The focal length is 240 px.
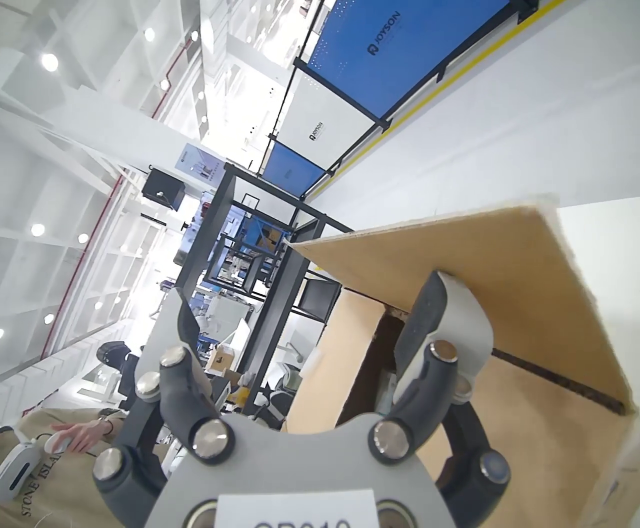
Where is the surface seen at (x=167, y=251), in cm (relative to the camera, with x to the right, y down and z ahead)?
(-286.8, -23.8, 472.9)

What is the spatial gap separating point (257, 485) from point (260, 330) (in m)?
1.027

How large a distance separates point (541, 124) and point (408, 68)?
1518 mm

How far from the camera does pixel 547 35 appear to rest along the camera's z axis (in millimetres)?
1113

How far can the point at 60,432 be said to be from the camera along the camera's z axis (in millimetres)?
649

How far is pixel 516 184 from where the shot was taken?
3.409 ft

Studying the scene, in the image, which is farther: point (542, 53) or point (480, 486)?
point (542, 53)

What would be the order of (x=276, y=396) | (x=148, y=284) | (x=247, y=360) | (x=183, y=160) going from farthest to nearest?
(x=148, y=284) → (x=183, y=160) → (x=247, y=360) → (x=276, y=396)

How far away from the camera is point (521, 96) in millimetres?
1171

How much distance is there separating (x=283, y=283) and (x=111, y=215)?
531.5 cm

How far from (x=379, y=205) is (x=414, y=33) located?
1.380m

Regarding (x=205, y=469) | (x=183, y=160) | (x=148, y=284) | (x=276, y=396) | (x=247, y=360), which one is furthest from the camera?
(x=148, y=284)

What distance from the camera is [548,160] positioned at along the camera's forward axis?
93.4 cm

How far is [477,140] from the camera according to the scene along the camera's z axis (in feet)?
4.446

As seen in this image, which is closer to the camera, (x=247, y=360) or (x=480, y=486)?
(x=480, y=486)

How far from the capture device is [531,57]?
117.8 cm

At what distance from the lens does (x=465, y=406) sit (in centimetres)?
7.7

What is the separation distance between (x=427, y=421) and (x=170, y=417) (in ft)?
0.218

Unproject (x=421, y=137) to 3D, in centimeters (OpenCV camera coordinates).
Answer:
(90.0, -105.3, 194.5)

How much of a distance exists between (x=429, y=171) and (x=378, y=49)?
1.268 meters

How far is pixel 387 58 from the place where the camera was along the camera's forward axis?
6.592 ft

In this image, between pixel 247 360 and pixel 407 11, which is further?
pixel 407 11

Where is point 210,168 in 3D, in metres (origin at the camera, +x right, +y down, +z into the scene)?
(-1.521, -1.419, 3.544)
